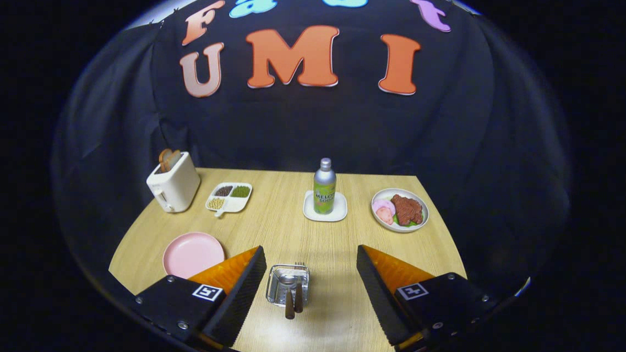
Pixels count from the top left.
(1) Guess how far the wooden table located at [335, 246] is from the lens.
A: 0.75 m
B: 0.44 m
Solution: B
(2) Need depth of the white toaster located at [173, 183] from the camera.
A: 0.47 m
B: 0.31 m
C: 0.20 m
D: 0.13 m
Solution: A
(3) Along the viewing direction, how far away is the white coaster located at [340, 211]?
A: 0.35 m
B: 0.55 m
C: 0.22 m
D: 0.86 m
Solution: B
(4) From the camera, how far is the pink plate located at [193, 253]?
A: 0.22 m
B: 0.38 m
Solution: B
